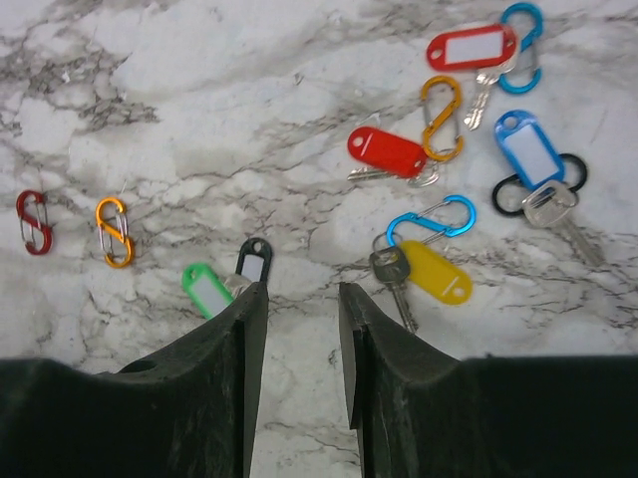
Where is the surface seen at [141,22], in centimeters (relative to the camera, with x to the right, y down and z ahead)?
(-13.1, -15.9, 28.2)

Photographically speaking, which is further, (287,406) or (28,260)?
(28,260)

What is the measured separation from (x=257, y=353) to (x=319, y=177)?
14.8 centimetres

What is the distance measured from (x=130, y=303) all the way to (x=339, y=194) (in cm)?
16.4

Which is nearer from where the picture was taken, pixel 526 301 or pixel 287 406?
pixel 526 301

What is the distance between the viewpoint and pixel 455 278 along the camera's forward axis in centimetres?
21.8

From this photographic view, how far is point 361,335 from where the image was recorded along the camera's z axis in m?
0.093

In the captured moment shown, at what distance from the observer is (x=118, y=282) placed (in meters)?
0.275

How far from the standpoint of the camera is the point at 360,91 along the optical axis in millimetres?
243

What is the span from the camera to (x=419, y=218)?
227 mm

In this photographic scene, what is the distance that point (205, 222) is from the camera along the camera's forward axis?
0.262 m

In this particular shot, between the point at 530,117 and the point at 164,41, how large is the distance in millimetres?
245

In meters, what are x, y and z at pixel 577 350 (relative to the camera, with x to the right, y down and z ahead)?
(0.138, 0.059, 0.209)

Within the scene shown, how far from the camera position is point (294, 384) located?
243mm

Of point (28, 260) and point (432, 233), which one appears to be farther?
point (28, 260)

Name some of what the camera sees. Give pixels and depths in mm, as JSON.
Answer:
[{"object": "orange clip", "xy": [442, 117], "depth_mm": 225}, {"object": "yellow-tagged key", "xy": [436, 271], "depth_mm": 220}, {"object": "green tag", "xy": [206, 288], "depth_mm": 254}, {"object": "blue clip", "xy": [431, 221], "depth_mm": 225}, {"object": "blue-tagged key", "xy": [528, 149], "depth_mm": 208}]

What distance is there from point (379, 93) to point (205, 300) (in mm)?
170

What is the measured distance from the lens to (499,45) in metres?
0.218
